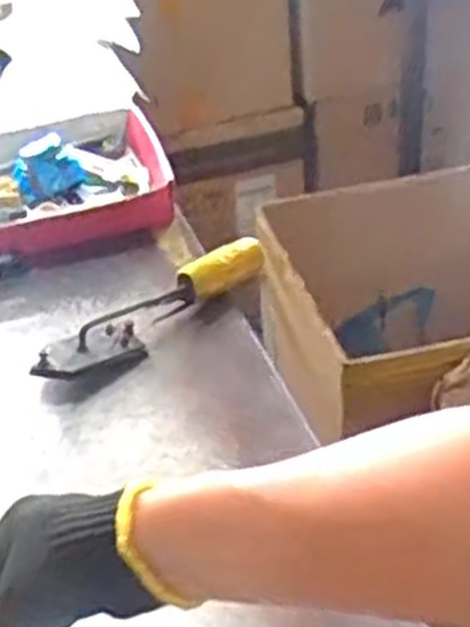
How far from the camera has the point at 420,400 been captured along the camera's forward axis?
123.0 cm

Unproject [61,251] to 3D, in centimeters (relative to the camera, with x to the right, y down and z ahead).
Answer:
(-19.3, -6.9, 105.4)

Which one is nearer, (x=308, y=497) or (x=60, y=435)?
(x=308, y=497)

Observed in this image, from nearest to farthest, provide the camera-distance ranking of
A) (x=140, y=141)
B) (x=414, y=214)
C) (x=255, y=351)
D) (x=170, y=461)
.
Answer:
(x=170, y=461)
(x=255, y=351)
(x=140, y=141)
(x=414, y=214)

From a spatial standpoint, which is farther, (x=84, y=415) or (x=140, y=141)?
(x=140, y=141)

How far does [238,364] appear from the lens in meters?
0.87

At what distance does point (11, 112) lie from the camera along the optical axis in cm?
145.3

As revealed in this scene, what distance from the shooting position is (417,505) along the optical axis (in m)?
0.43

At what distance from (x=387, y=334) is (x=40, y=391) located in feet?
3.06

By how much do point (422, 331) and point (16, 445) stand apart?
1024 mm

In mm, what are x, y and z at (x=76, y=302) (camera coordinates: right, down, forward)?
(-165, -12, 981)

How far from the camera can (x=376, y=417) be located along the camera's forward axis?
123.8 cm

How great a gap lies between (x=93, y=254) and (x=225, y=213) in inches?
47.24

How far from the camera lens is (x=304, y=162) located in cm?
213.9

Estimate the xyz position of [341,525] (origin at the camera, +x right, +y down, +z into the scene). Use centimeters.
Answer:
(4.8, 9.7, 44.6)

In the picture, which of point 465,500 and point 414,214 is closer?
point 465,500

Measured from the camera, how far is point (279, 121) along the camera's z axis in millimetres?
2093

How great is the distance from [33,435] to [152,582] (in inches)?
14.96

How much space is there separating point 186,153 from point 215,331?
1.29 m

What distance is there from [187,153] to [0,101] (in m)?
0.74

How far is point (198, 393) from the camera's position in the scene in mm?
846

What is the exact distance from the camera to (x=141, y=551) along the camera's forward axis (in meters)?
0.47

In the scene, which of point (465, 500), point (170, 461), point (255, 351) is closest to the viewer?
point (465, 500)
